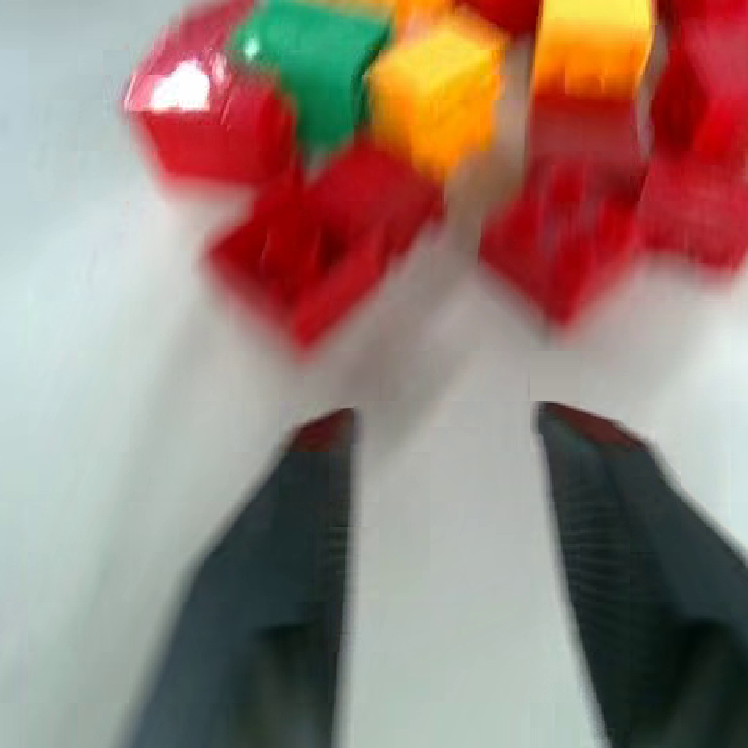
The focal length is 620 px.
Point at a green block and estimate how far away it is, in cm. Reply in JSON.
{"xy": [320, 47], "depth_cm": 16.5}
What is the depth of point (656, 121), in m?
0.186
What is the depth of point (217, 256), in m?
0.148
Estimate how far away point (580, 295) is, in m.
0.149
